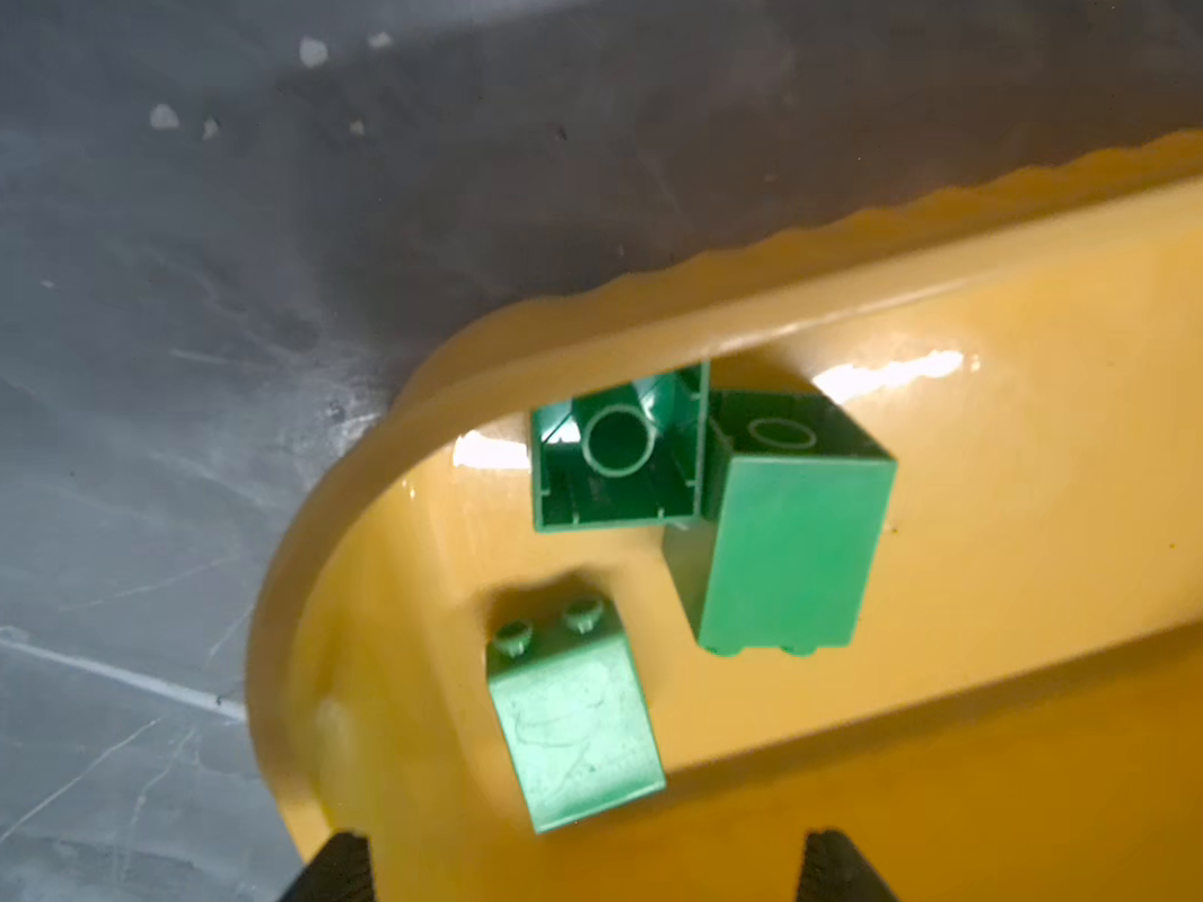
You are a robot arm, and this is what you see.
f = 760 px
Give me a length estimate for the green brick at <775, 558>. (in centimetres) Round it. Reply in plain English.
The physical length of the green brick at <775, 558> comes to roughly 5 cm.
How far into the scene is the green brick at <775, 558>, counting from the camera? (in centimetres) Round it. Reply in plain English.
From the viewpoint of this photo, the green brick at <775, 558> is 14 cm away.
